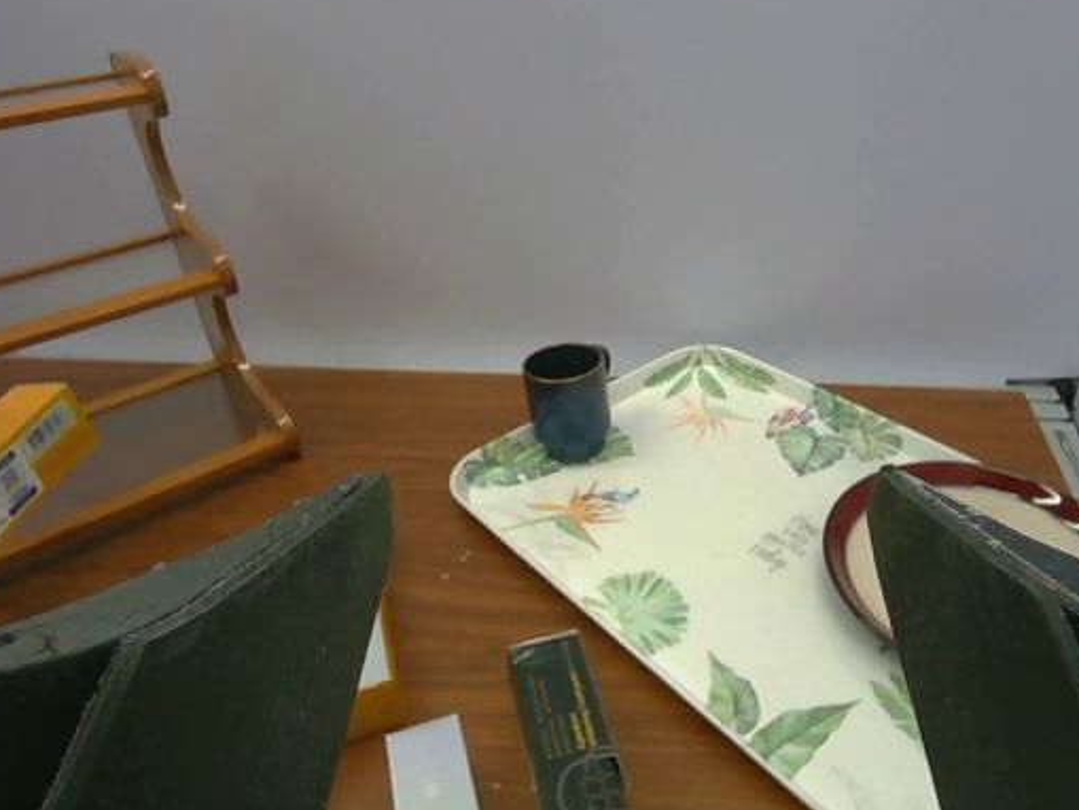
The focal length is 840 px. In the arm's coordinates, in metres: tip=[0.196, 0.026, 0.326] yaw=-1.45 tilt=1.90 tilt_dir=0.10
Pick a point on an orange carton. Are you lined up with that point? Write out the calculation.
Orange carton: at (28, 439)
Spot straight below the gripper: below the picture
Gap right in the picture ≈ -0.221 m
Gap up in the picture ≈ 0.126 m
Picture right, in the arm's axes = (cos(yaw), sin(yaw)) = (cos(-1.45), sin(-1.45)) = (0.121, -0.993)
Picture up, in the arm's axes = (-sin(yaw), cos(yaw)) = (0.993, 0.121)
Move = gap right × picture right + gap up × picture up = -0.221 × (0.121, -0.993) + 0.126 × (0.993, 0.121) = (0.098, 0.235) m
New position = tip + move = (0.196, 0.026) + (0.098, 0.235) = (0.294, 0.261) m
Distance to move = √(0.098² + 0.235²) = 0.255 m
Lined up (within 0.02 m)? 0.255 ≥ 0.02, so no
